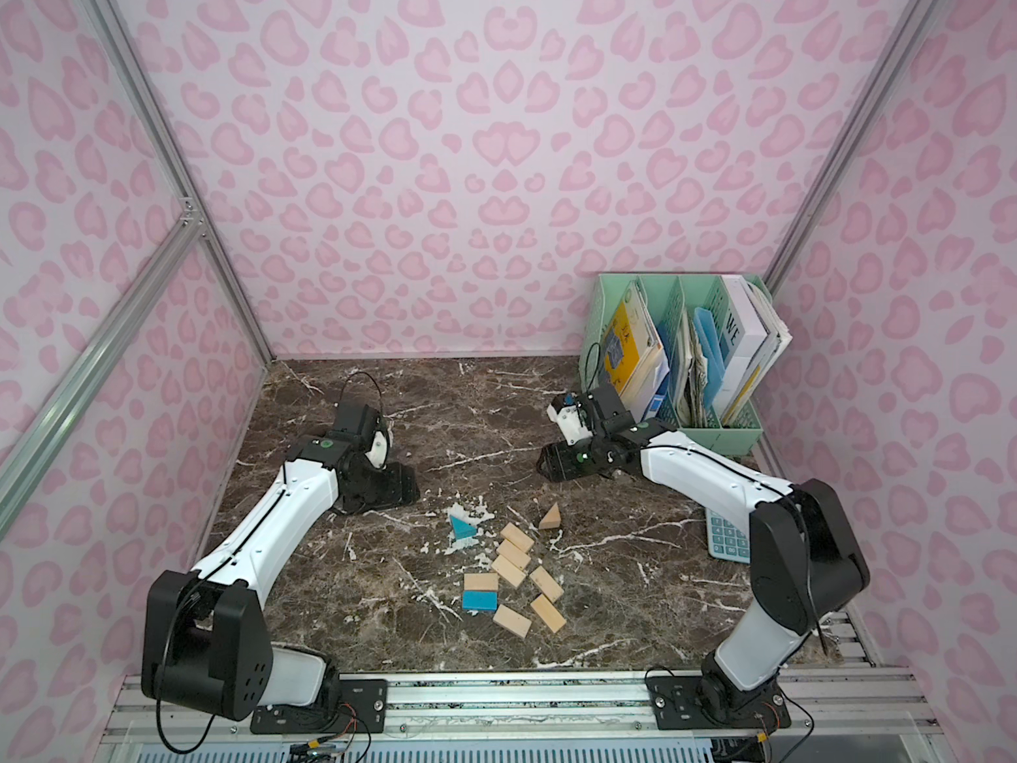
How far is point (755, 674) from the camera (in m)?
0.603
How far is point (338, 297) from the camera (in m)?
1.143
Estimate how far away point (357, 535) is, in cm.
93.6
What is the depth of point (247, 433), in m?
1.102
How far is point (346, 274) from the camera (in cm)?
109.8
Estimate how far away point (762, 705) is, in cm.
74.3
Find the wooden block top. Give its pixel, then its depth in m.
(511, 533), 0.922 m
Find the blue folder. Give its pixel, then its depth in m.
(707, 333), 0.922 m
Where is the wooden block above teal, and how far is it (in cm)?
(474, 583), 86.4 cm
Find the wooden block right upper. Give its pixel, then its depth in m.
(539, 575), 0.873 m
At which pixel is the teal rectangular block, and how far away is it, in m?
(470, 600), 0.844 m
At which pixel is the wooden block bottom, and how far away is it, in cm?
(509, 619), 82.8 cm
